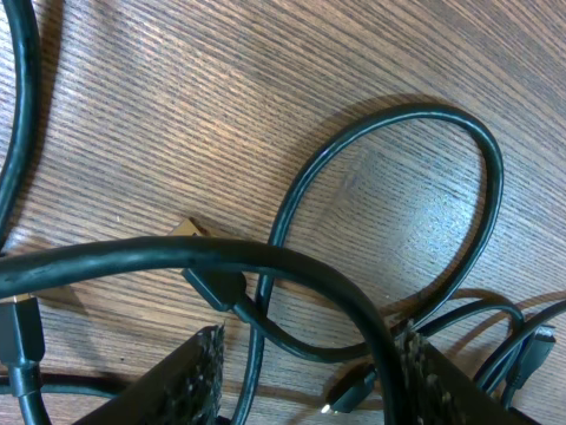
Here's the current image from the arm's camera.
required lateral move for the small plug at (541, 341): right
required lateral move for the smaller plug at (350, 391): right
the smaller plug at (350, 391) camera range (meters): 0.187
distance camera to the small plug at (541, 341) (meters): 0.217
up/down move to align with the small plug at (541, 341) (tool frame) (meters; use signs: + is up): -0.089
